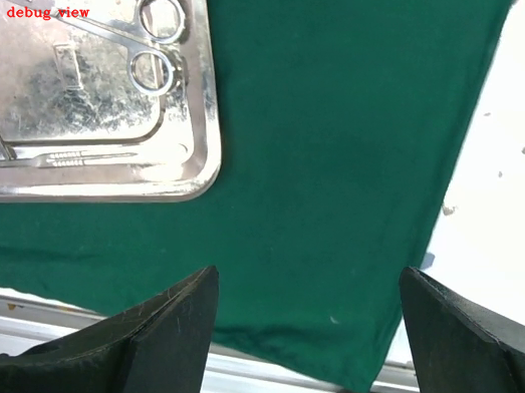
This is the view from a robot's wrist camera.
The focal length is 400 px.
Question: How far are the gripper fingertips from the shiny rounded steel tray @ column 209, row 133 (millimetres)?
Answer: 135

